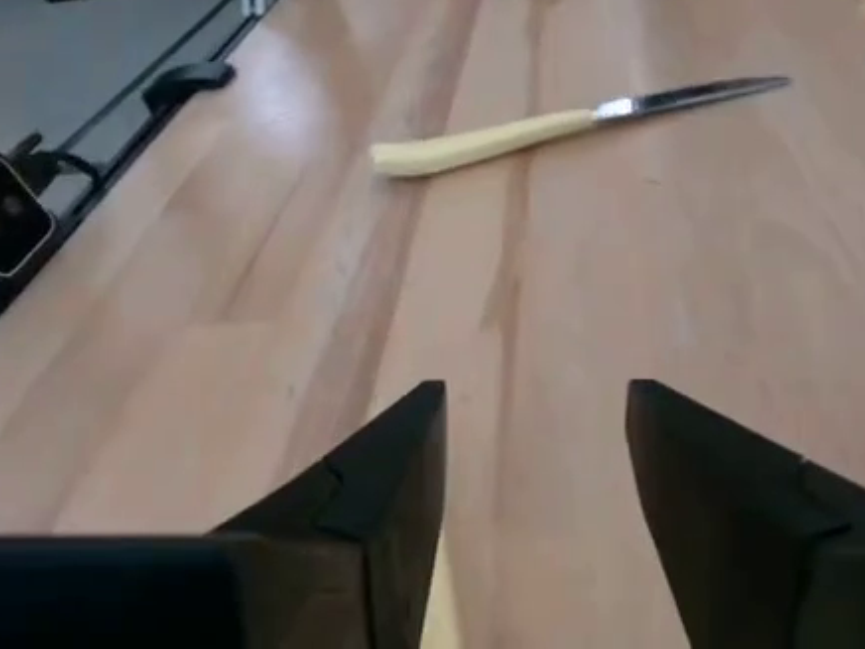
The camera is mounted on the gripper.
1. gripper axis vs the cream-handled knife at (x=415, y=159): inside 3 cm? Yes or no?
No
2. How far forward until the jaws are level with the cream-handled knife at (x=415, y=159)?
It's 21.3 cm.
